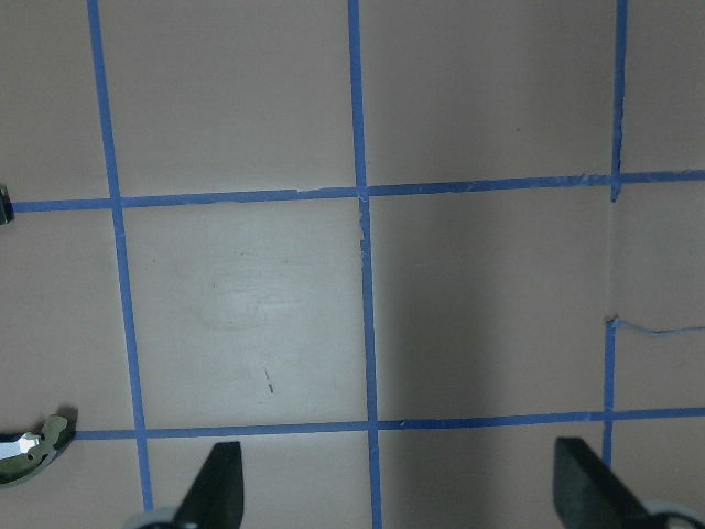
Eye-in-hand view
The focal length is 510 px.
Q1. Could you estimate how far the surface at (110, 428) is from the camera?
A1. 53.1 cm

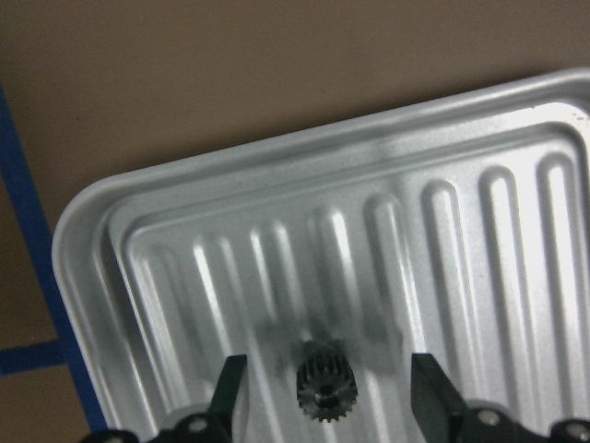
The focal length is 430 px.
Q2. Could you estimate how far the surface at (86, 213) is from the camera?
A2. 14.0 cm

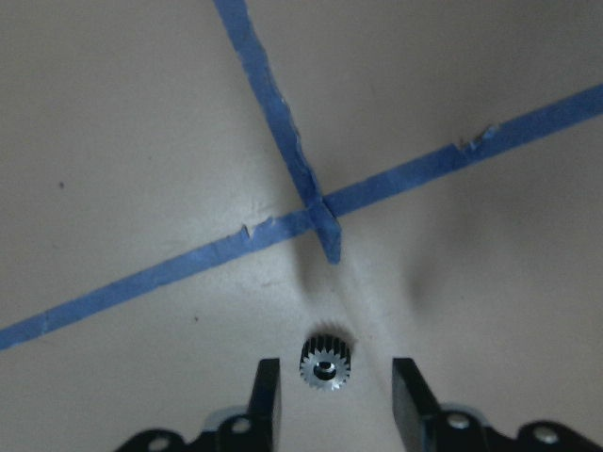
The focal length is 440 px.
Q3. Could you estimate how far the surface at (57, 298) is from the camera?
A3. 19.5 cm

